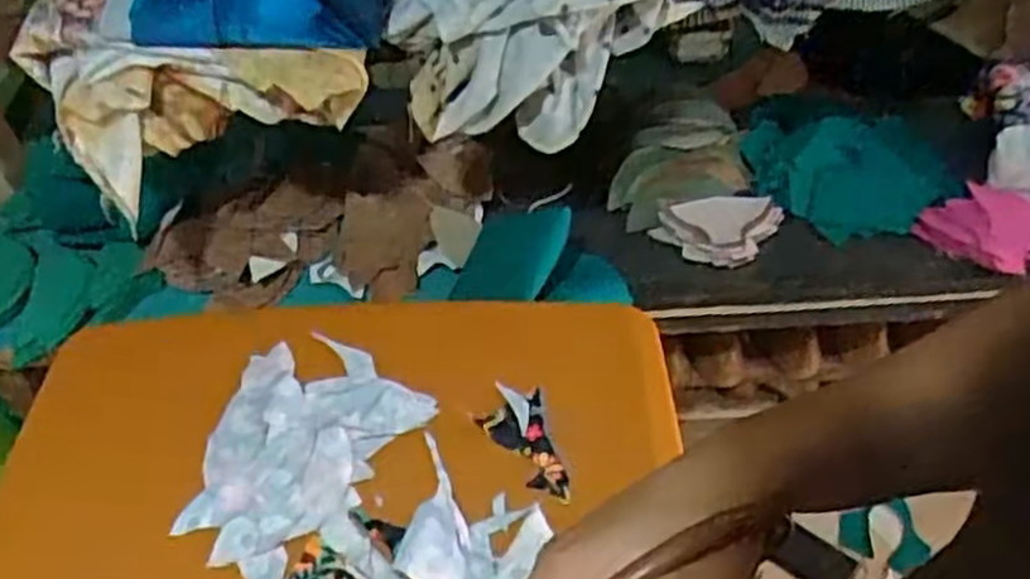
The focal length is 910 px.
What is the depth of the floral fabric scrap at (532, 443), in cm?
61.8
